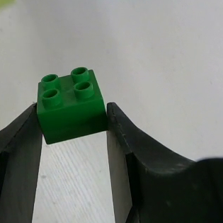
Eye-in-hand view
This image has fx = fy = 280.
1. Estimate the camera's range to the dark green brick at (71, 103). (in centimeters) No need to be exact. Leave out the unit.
13
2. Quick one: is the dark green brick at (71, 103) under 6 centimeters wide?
yes
